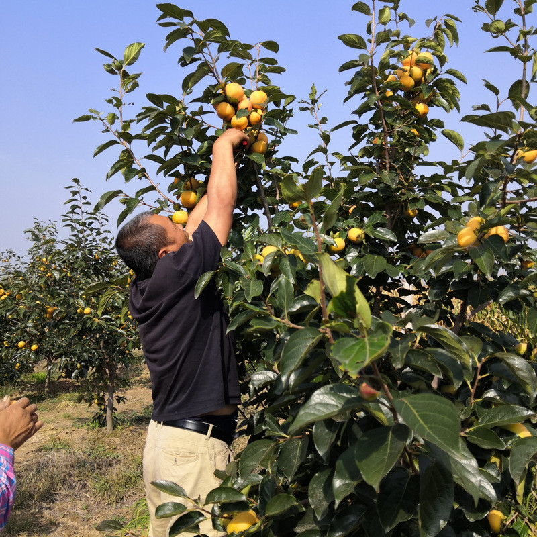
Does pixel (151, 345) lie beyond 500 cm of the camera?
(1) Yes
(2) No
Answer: 2
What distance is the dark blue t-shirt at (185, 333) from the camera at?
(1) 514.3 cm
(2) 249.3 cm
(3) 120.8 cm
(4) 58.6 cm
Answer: 2
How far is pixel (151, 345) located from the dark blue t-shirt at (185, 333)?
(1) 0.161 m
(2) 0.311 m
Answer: 1
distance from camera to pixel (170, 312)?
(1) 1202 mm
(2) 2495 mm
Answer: 2
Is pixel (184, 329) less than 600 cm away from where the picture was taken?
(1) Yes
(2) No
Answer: 1
